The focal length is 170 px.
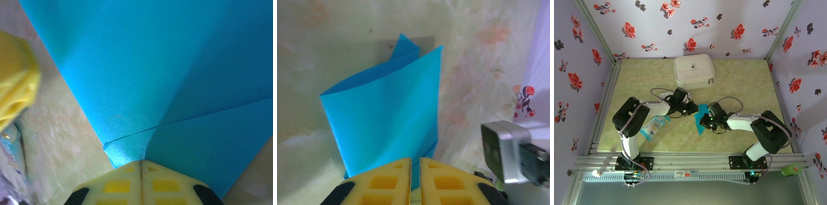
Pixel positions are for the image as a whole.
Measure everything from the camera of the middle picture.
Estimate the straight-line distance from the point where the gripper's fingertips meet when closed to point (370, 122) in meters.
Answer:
0.033

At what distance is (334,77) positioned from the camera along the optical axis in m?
0.083

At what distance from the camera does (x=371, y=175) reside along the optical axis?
0.231 feet

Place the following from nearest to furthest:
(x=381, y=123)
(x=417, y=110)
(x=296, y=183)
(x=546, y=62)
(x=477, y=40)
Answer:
(x=296, y=183), (x=381, y=123), (x=417, y=110), (x=477, y=40), (x=546, y=62)

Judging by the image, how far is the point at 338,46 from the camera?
0.266 feet

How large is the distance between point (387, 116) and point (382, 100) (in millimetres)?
12

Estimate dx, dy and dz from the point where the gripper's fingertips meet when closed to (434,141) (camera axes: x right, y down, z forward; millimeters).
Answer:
(21, 11, 77)

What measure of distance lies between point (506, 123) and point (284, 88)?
15.3 cm

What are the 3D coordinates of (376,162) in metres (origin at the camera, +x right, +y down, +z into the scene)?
(-0.025, 0.041, 0.113)

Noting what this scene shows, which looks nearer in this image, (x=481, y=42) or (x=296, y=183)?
(x=296, y=183)

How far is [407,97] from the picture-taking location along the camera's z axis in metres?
0.120

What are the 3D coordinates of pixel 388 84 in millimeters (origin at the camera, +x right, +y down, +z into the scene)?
(-15, -11, 104)

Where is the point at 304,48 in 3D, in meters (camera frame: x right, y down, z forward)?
(-0.047, -0.023, 0.071)

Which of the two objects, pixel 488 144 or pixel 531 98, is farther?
pixel 531 98

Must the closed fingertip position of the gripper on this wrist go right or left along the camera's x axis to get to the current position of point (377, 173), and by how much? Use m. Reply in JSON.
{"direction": "left", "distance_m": 0.017}

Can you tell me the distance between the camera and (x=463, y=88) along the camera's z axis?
199 mm

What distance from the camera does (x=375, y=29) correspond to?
94 mm

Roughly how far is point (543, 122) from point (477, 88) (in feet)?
1.477

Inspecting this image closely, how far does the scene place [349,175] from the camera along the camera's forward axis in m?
0.099

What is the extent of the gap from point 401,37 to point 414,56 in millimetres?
17

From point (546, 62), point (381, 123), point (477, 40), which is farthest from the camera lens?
point (546, 62)

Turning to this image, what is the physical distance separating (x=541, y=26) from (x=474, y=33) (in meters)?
0.446

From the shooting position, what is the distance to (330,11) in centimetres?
7.5

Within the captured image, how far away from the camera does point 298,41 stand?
69mm

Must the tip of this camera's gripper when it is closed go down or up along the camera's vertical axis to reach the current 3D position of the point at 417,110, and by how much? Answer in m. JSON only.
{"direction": "up", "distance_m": 0.023}

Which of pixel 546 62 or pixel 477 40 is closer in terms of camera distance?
pixel 477 40
